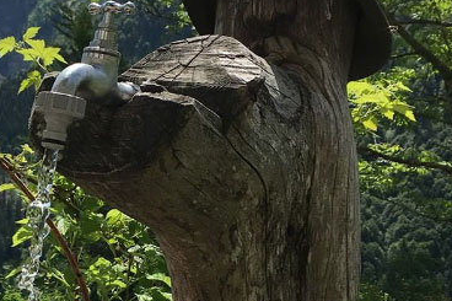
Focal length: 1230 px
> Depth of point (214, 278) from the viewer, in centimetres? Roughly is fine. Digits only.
125
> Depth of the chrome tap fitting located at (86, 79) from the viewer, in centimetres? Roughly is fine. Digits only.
109
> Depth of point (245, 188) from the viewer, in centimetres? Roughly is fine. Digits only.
118
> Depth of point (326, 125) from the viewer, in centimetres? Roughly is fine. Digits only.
127
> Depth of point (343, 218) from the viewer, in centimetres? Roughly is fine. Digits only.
131
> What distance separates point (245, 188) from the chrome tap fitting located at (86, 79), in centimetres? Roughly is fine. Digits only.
20
